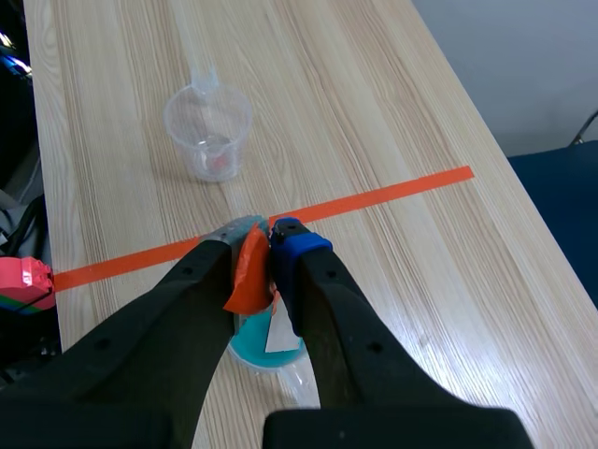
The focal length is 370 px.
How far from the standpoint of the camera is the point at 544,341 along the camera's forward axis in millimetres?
434

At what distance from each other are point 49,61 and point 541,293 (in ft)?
2.370

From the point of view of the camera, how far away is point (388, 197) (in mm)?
481

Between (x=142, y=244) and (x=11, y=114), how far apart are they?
1.037m

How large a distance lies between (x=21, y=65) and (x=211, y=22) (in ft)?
3.290

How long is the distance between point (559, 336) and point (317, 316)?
0.482 metres

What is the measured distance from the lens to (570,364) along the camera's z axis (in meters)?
0.428

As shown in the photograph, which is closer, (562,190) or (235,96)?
(235,96)

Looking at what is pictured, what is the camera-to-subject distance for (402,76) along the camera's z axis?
56.0 centimetres

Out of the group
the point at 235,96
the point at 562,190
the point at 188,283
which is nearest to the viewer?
the point at 188,283

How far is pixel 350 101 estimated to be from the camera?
53.0 cm

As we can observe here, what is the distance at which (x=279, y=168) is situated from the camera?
477 millimetres

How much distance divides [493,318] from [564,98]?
2.963 ft

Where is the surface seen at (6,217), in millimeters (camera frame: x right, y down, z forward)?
(-529, -9, 638)

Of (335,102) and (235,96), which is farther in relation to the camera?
(335,102)

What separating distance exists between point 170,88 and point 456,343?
1.617ft

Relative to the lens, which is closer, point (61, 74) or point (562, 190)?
point (61, 74)

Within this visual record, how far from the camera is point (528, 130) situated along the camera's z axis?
1.117m

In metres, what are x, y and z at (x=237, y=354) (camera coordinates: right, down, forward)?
(-0.068, 0.134, 0.370)

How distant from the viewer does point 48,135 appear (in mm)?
455

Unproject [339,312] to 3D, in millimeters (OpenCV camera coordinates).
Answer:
(7, 19, 76)

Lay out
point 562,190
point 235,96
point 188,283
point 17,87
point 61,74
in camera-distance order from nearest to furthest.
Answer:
point 188,283
point 235,96
point 61,74
point 562,190
point 17,87

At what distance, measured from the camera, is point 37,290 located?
0.382 m
